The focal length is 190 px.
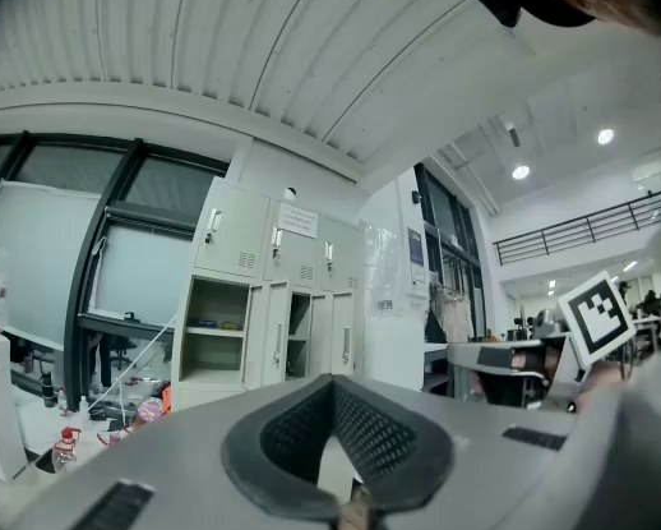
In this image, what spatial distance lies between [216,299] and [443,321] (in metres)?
2.57

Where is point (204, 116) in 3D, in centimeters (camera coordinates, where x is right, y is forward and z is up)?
(-101.1, 121.9, 122.9)

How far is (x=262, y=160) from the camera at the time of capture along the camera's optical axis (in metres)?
1.49

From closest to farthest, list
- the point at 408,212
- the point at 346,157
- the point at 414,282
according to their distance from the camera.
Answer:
the point at 346,157, the point at 414,282, the point at 408,212

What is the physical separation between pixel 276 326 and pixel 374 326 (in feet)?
1.96

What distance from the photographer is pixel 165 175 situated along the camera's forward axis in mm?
1370

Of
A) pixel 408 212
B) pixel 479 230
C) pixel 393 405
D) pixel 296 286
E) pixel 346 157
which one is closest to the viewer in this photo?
pixel 393 405

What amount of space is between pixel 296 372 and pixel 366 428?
0.99 m

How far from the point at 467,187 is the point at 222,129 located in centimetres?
581.1

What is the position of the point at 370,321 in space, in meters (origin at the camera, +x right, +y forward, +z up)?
(0.219, 1.015, -0.305)

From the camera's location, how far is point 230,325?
0.99 metres

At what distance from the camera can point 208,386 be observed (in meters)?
0.59

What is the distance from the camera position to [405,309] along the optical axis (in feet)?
6.35

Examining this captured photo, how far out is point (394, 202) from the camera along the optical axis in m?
2.34

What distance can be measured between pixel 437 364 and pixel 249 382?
2.26 meters

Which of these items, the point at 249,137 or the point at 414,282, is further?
the point at 414,282

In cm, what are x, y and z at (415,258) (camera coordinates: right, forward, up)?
(102.8, 225.1, 8.7)

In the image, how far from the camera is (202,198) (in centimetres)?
151.8

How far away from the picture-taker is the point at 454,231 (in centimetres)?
412.3

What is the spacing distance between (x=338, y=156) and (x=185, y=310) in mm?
1846

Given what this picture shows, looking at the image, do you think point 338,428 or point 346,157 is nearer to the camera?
point 338,428

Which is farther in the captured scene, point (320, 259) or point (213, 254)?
point (320, 259)

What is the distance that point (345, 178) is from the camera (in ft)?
6.40
